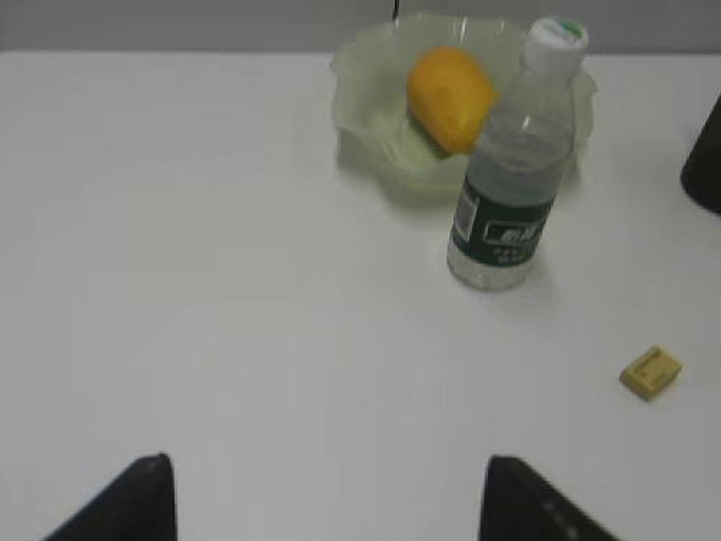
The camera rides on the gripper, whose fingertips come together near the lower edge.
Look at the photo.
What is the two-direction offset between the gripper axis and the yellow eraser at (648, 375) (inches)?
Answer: right 8 inches / down 4 inches
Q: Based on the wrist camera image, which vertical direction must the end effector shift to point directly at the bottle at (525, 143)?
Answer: up
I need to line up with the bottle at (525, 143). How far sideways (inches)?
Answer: right 5 inches
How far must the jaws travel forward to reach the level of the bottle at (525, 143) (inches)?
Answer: around 13 inches
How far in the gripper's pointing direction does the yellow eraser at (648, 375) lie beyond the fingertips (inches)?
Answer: around 12 inches
